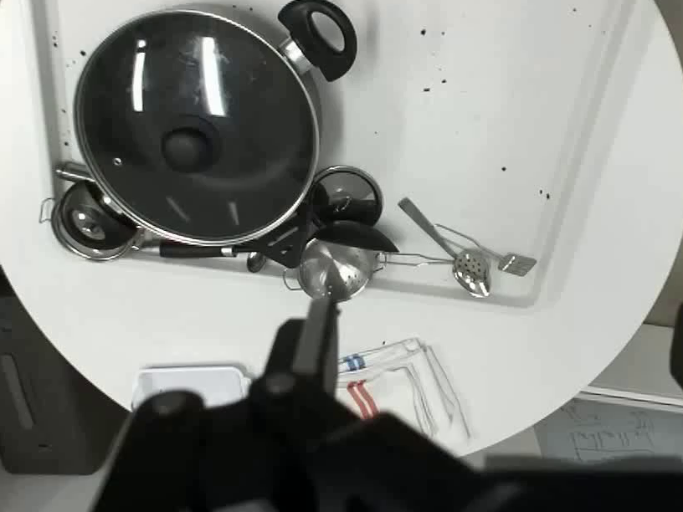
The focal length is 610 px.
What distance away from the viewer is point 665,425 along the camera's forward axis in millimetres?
1226

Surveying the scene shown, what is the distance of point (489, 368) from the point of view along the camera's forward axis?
33.79 inches

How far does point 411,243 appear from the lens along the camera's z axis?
0.78 meters

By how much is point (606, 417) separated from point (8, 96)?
3.899 ft

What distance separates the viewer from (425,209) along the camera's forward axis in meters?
0.76

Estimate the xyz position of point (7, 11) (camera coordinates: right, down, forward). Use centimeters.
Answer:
(-36.5, -26.9, 70.4)

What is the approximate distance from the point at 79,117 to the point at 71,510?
39.48 inches

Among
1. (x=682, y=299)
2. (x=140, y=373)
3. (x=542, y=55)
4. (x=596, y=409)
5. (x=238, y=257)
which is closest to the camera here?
(x=542, y=55)

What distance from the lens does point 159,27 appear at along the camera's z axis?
0.61 meters

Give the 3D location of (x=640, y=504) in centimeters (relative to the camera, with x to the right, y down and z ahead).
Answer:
(4.3, 3.6, 8.6)

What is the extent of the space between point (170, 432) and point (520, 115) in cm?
67.5

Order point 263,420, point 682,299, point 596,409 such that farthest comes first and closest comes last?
point 682,299
point 596,409
point 263,420

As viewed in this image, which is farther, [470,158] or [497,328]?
[497,328]

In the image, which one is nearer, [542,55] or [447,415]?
[542,55]

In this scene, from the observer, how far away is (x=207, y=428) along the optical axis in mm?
107

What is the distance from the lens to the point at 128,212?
0.69 meters

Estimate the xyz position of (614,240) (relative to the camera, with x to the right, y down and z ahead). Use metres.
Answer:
(0.345, -0.020, 0.751)

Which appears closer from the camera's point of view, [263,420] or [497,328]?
[263,420]

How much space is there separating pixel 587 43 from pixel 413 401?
516 millimetres

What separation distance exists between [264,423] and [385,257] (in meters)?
0.67

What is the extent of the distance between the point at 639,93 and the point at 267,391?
27.12 inches

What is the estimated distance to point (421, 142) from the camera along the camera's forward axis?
2.379 feet

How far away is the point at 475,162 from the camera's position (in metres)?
0.73
